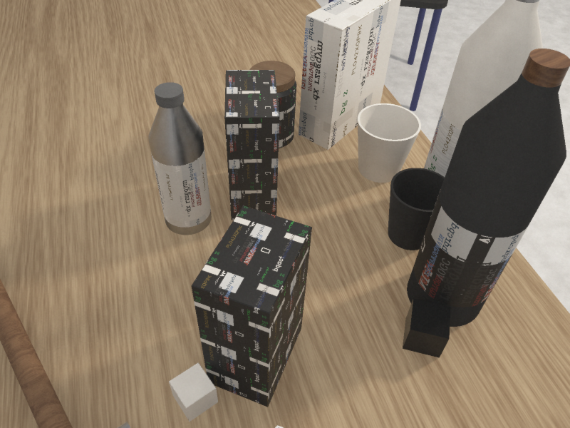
Q1. Depth reading at the spot at (241, 363)?
a: 45.8 cm
b: 20.9 cm
A1. a

Q2. the depth at the bottle at (492, 190)?
a: 63.8 cm
b: 42.8 cm
A2. b

Q3. Measure the straight-line distance from the block at (194, 391) to the cup at (415, 195).
a: 36.9 cm
b: 135.9 cm
c: 260.8 cm
d: 70.9 cm
A3. a

Q4. I'd like the distance from the camera to the block at (194, 391).
a: 91.8 cm
b: 48.0 cm
A4. b

Q5. I'd like the distance from the camera to the cup at (415, 195).
a: 30.8 cm
b: 14.3 cm
c: 6.7 cm
d: 66.0 cm
A5. d

